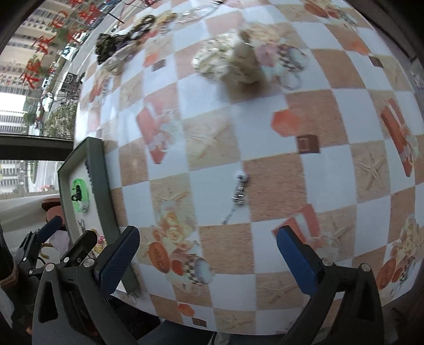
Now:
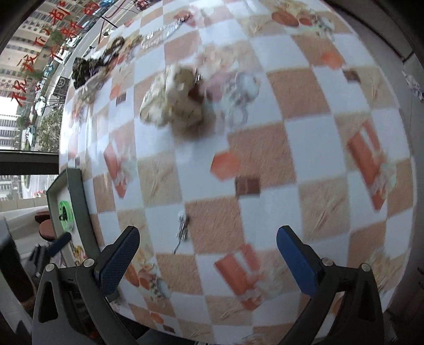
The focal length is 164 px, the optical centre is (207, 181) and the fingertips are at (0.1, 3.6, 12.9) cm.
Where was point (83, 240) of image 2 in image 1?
[102, 220]
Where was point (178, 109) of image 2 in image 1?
[243, 65]
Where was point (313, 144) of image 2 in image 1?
[356, 111]
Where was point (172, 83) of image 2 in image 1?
[238, 39]
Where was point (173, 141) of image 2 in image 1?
[227, 100]
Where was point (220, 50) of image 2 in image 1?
[265, 28]
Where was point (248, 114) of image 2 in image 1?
[302, 80]
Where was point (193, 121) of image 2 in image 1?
[254, 79]
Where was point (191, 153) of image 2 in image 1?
[249, 111]
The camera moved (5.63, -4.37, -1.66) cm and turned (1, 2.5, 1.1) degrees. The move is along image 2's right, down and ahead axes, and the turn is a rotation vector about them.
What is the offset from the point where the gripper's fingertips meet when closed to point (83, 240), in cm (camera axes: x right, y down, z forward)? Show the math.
Same point in image 1: (102, 220)
Lens distortion: too large to triangulate
Depth by eye ≈ 23.0 cm
Right of the camera ≈ -23.7 cm
Down from the camera ≈ 11.3 cm
From the fingertips = (right, down, depth) - fingertips = (-23.7, 11.3, 23.0) - (0.1, 3.6, 12.9) = (-23.8, 7.7, 10.1) cm
Is that point where the fingertips would close? no
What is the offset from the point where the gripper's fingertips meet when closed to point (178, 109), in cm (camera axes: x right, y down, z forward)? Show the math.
Same point in image 1: (243, 65)
Lens distortion: too large to triangulate
Depth by eye ≈ 14.9 cm
Right of the camera ≈ -2.9 cm
Down from the camera ≈ -7.1 cm
From the fingertips = (right, down, depth) - fingertips = (-2.9, -7.1, 14.9) - (0.1, 3.6, 12.9) = (-3.0, -10.7, 2.0) cm
Is that point where the fingertips would close? no
